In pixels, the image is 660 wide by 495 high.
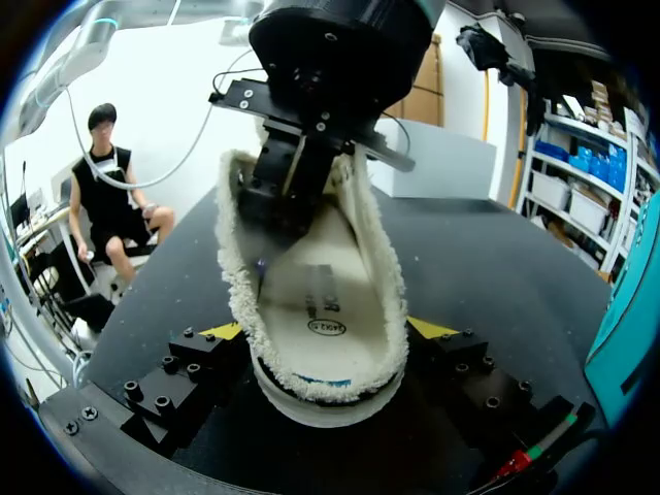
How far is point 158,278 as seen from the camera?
0.526 ft

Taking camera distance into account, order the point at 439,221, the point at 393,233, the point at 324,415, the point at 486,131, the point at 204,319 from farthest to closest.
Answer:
the point at 486,131 > the point at 439,221 > the point at 393,233 > the point at 204,319 > the point at 324,415

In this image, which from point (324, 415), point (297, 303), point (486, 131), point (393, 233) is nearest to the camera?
point (324, 415)

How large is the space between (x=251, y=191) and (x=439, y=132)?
1.221 feet

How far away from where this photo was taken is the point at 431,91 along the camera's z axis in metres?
1.217

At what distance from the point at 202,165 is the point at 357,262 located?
1616mm

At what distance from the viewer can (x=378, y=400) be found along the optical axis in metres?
0.067

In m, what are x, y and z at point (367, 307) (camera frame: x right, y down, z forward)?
(0.019, 0.031, 0.105)

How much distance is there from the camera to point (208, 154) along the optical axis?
50.50 inches

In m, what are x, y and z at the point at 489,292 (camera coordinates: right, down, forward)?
(0.144, 0.043, 0.156)

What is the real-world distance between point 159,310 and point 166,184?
5.614 feet

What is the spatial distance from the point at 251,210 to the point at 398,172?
0.306m

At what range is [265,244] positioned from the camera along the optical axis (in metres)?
0.133

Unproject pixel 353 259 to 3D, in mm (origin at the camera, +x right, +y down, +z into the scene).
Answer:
(14, 9, 133)

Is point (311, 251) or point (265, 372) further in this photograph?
point (311, 251)

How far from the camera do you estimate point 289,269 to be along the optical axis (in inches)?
5.09

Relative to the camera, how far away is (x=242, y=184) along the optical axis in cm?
12.4

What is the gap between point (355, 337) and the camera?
0.292 ft

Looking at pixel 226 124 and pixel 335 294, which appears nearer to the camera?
pixel 335 294

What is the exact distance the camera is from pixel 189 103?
3.474 ft

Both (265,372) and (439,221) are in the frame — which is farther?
(439,221)

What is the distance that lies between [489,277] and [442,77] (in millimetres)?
1828

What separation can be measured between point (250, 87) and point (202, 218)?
0.805ft
